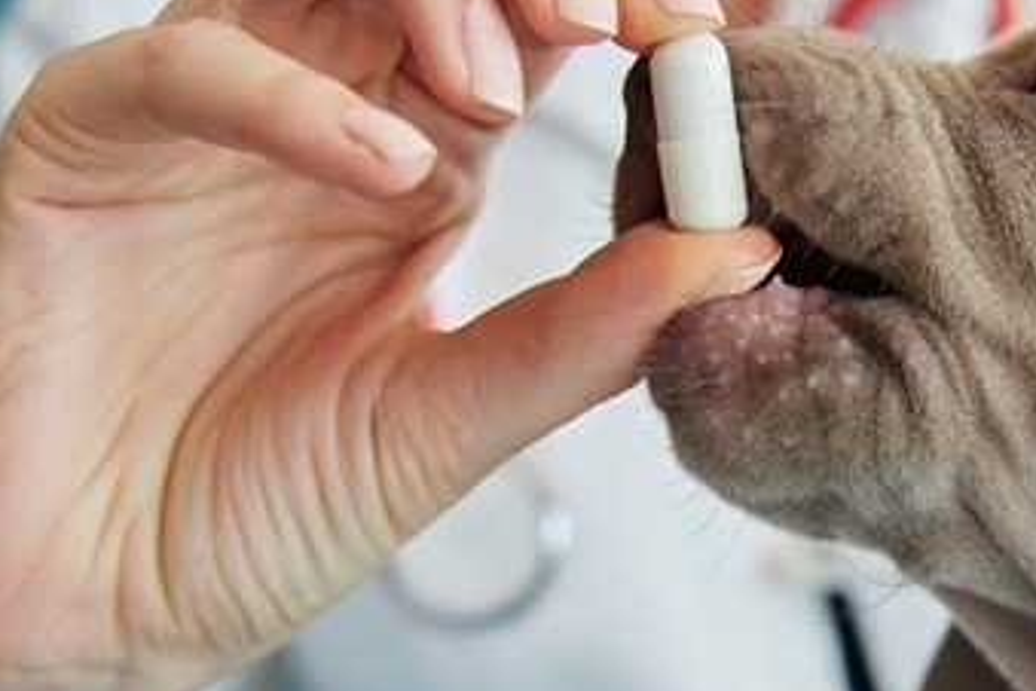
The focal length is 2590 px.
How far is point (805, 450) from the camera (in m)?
0.290
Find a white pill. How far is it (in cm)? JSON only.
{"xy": [698, 136], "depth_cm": 27.8}
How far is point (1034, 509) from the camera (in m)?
0.299
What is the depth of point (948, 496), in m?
0.296
